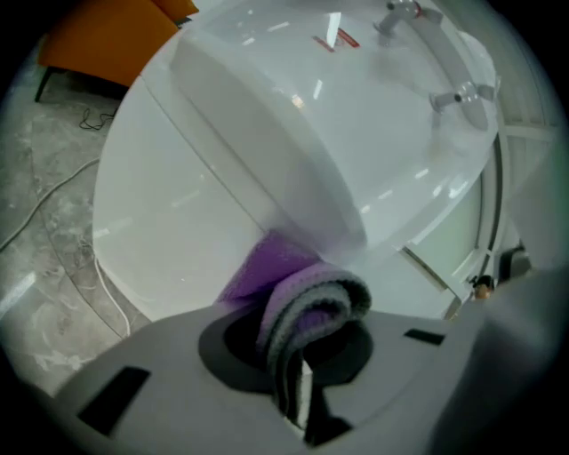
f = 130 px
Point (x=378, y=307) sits 0.477 m from the camera.
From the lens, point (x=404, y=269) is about 0.494 m away.
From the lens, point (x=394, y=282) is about 0.498 m away.
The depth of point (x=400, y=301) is 0.425 m.
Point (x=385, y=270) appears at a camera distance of 0.566 m.
